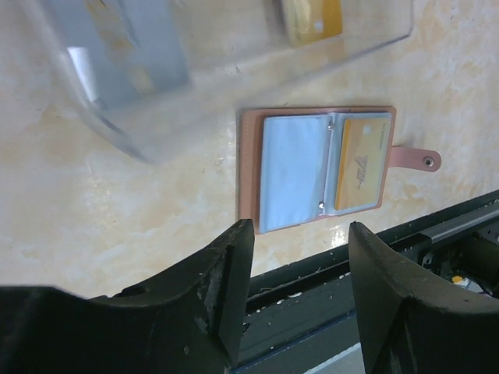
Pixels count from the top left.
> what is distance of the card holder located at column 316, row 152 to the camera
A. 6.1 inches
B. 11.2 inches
B. 11.2 inches
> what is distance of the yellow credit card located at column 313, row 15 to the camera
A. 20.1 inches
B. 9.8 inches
B. 9.8 inches
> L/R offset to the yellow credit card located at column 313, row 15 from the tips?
Right 0.4 inches
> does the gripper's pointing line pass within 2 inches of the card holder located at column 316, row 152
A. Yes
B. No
B. No
